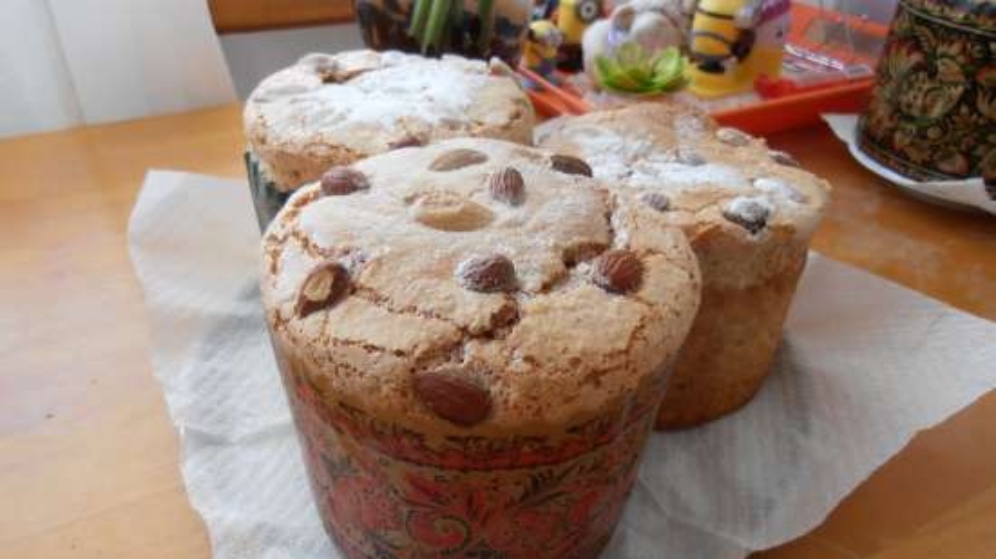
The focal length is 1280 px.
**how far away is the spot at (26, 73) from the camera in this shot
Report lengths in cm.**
81.6 centimetres

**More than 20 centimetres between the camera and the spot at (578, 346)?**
yes

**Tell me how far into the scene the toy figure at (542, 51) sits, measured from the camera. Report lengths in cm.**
85.8 centimetres

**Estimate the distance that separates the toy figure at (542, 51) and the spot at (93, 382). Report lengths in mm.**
393 millimetres

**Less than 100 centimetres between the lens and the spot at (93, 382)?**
yes

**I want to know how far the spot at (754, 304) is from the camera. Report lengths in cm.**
58.5 centimetres

